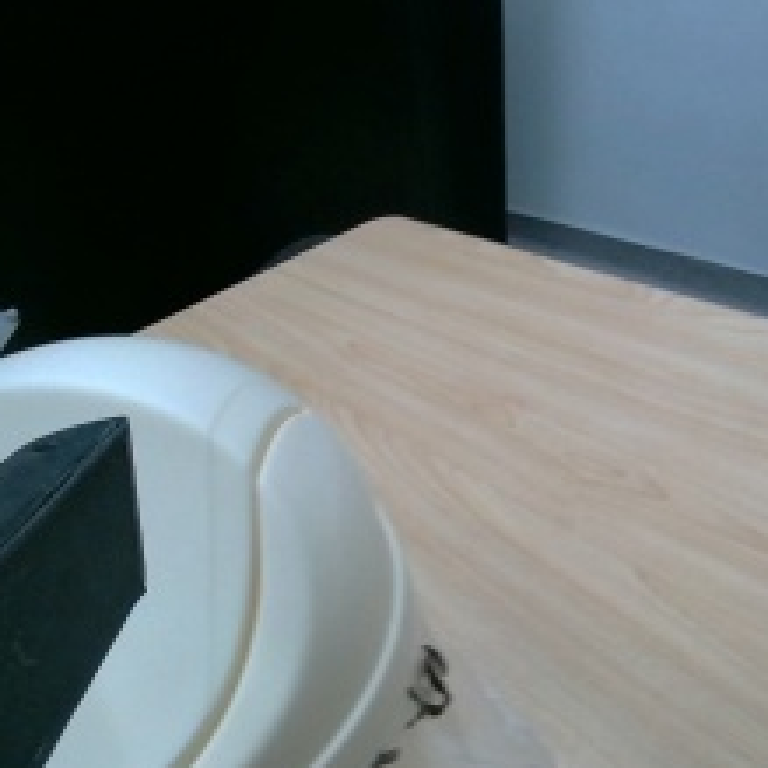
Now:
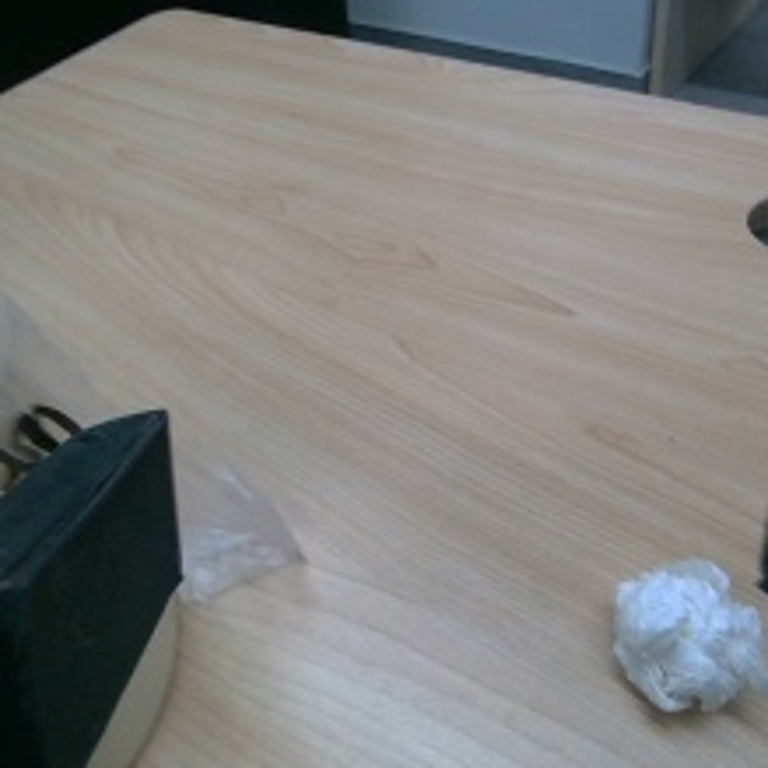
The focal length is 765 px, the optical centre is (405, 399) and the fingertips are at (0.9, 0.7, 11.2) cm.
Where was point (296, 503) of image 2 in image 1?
[550, 727]
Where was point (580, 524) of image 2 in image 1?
out of view
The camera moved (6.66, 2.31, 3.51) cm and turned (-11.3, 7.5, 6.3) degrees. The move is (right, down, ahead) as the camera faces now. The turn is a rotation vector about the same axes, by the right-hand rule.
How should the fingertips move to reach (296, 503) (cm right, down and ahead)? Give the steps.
Same point in image 1: (550, 727)
Lens distortion: small
Without the rotation = (550, 727) rotated by (11.3, -7.5, -6.3) degrees = (467, 545)
Disparity in x = 467 - 296 = 171 px
Pixels from centre = 467 - 405 = 62 px
Depth = (focal length · move right - pixels from centre · move ahead) / disparity = (765 · 6.66 - 62 · 3.51) / 171 = (5094.9 - 217.62) / 171 = 4877.28 / 171 = 28.5 cm
Right of the camera = (x - centre x) · depth / focal length = (296 - 405) · 28.5 / 765 = -4.1 cm
Down from the camera = (y - centre y) · depth / focal length = (503 - 399) · 28.5 / 765 = 3.9 cm
From the fingertips = (right, down, depth) - fingertips = (-4.1, 3.9, 28.5) - (0.9, 0.7, 11.2) = (-5.0, 3.2, 17.3) cm
Between the fingers? no
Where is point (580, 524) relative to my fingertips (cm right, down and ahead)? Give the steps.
Same point in image 1: out of view, so can't triangulate
Depth ≈ 25.9 cm
Right of the camera = (x - centre x) · depth / focal length = (580 - 405) · 25.9 / 765 = 5.9 cm
Down from the camera = (y - centre y) · depth / focal length = (524 - 399) · 25.9 / 765 = 4.2 cm
From the fingertips = (right, down, depth) - fingertips = (5.9, 4.2, 25.9) - (0.9, 0.7, 11.2) = (5.0, 3.5, 14.7) cm
Between the fingers? no
